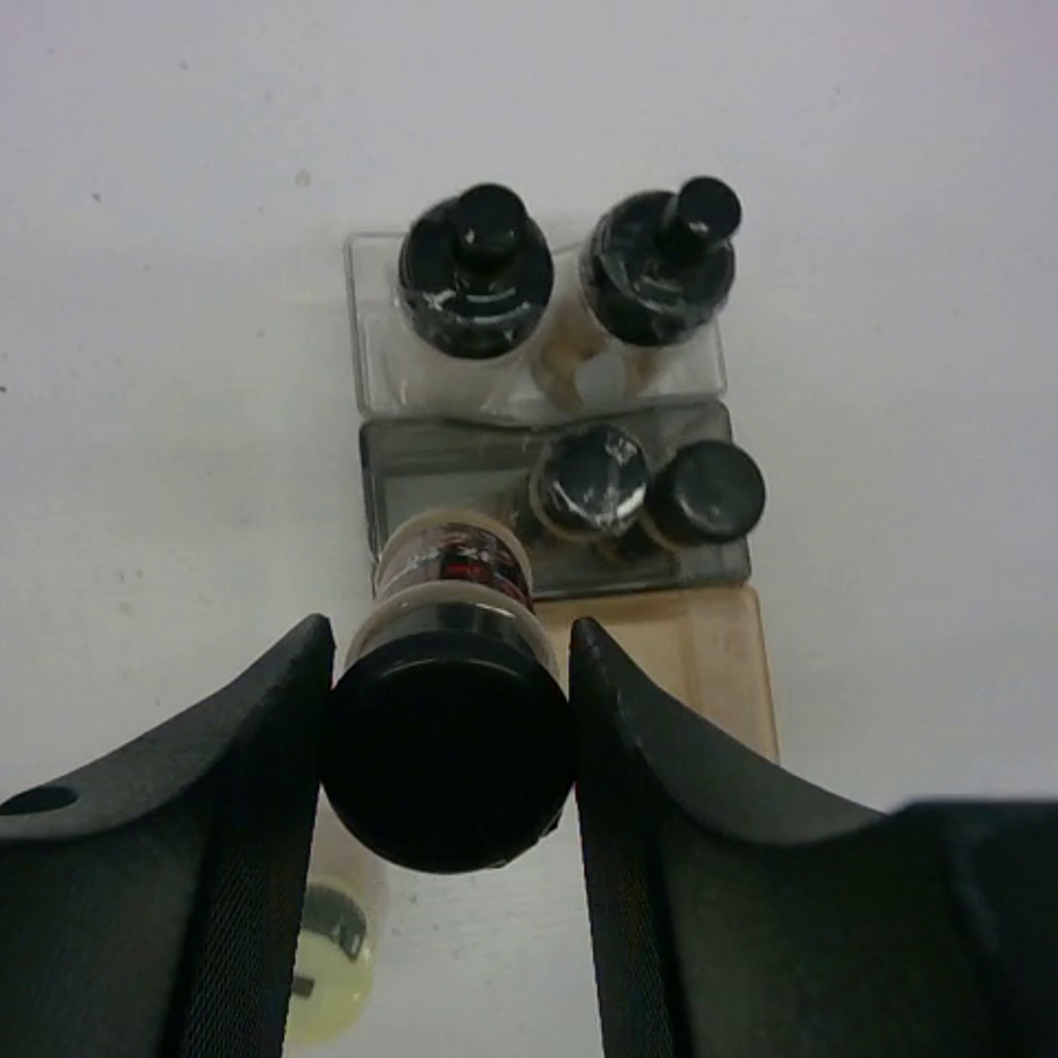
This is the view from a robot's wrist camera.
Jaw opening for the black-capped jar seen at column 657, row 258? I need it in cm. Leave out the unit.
5.5
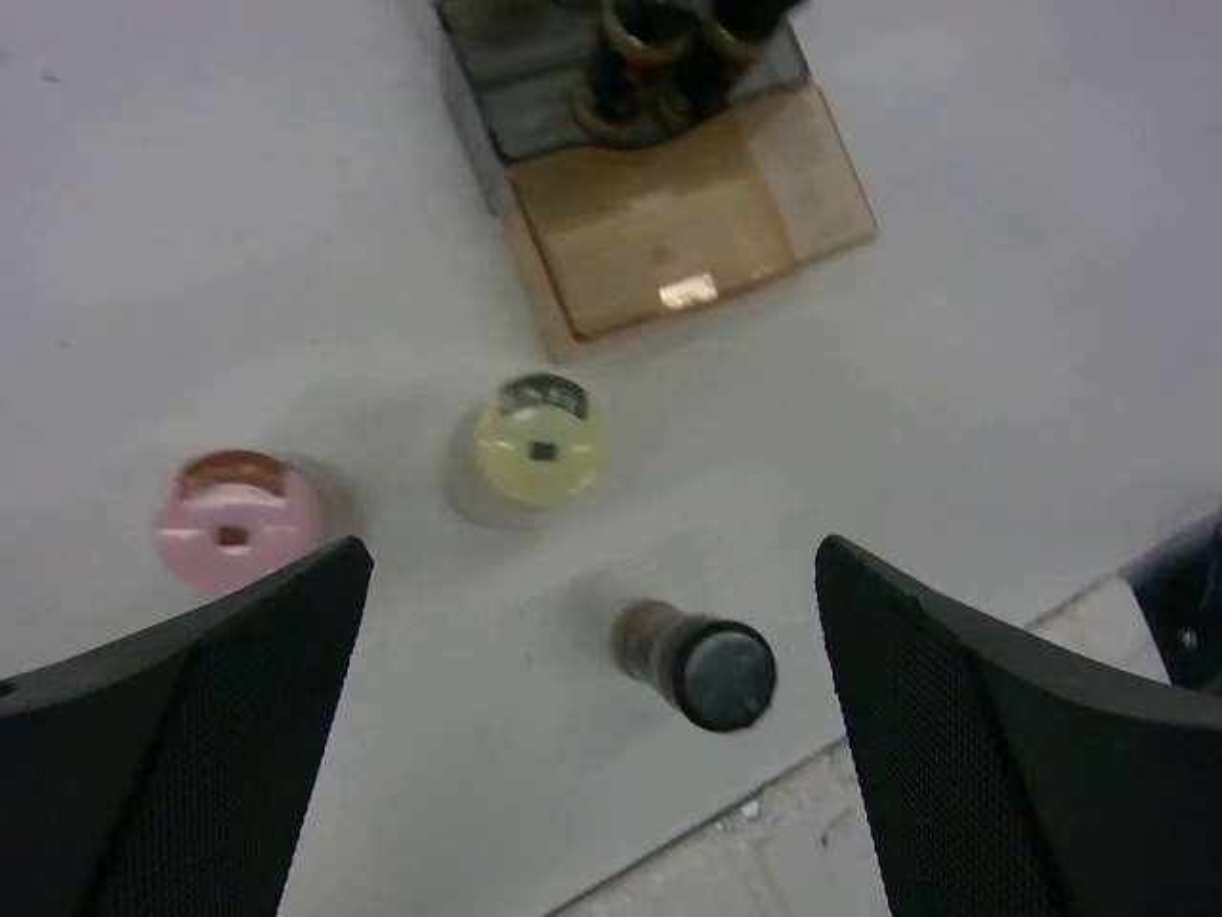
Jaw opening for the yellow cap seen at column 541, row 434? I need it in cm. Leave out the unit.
4.5
